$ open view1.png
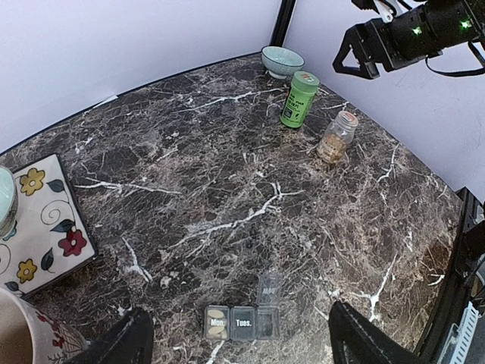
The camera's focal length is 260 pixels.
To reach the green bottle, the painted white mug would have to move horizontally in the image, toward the right.
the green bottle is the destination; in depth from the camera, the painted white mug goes farther
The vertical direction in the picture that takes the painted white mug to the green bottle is up.
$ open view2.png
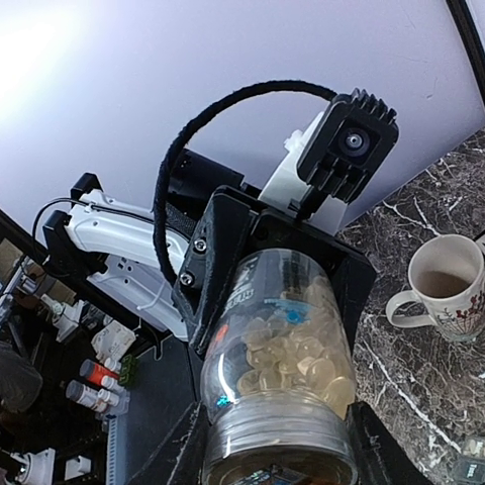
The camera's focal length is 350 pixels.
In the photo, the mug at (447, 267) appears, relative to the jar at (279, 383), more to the right.
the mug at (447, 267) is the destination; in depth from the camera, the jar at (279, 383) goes farther
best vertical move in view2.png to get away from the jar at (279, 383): down
